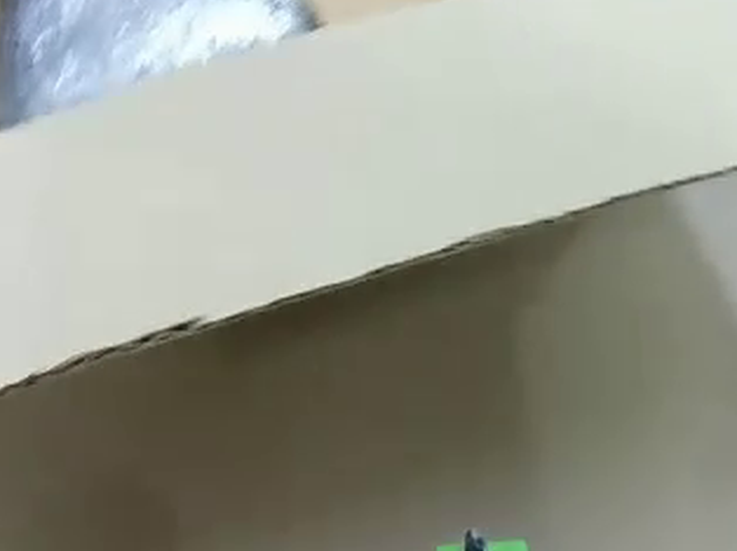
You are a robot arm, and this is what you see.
The distance between the camera and the point at (48, 181) comes out to 0.205 metres.
Measured from the camera, the point at (606, 427) is 0.283 metres away.
The segment joining the point at (437, 78) and the point at (606, 427) has a length of 0.141 metres.
The range from the camera to the point at (665, 52) is 0.205 metres.
Looking through the camera, the point at (482, 298) is about 0.315 metres away.
